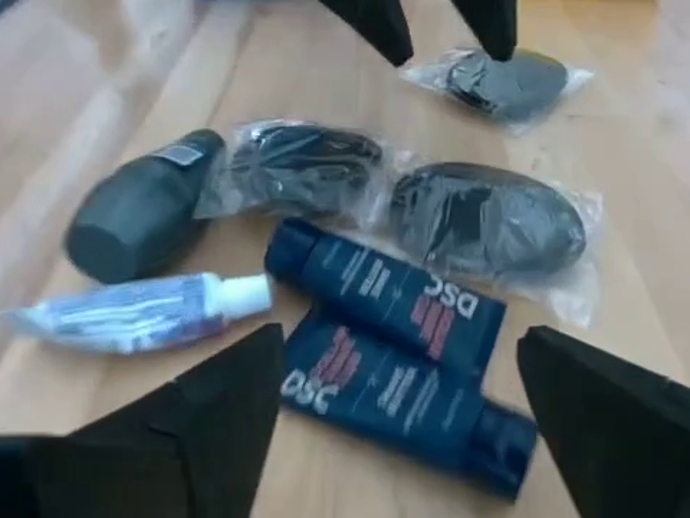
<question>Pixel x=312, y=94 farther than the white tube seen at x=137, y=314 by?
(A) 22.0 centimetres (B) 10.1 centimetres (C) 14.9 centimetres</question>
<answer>(C) 14.9 centimetres</answer>
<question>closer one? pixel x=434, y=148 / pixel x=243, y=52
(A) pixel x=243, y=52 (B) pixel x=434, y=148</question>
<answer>(B) pixel x=434, y=148</answer>
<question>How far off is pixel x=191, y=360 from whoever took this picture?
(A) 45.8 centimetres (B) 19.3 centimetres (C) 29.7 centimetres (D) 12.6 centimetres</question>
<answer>(B) 19.3 centimetres</answer>
